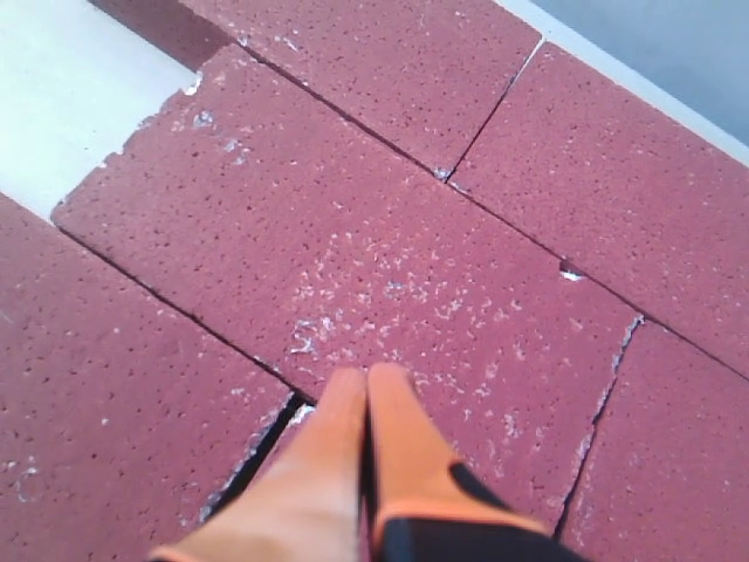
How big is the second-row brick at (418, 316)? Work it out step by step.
Physical span ~ 23.2 cm
Opposite edges: (137, 132), (589, 428)
Span in pixels = sqrt((589 - 137)**2 + (428 - 132)**2) = 540 px
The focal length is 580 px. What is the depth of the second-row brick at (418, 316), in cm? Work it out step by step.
Distance = focal length * physical span / span in pixels = 580 * 23.2 / 540 = 24.9 cm
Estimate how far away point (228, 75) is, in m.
0.275
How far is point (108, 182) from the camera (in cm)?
24.3
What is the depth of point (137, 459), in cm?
20.6
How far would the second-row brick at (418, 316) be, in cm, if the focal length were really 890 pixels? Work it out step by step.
Distance = focal length * physical span / span in pixels = 890 * 23.2 / 540 = 38.2 cm
